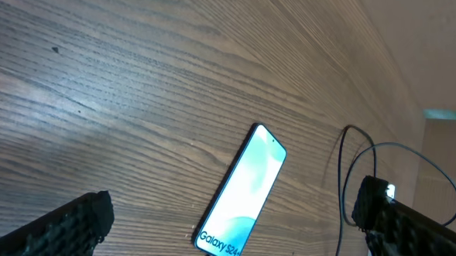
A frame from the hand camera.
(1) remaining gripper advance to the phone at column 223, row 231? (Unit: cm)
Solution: 12.4
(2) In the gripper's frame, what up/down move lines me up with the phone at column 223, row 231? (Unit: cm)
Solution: down: 16.5
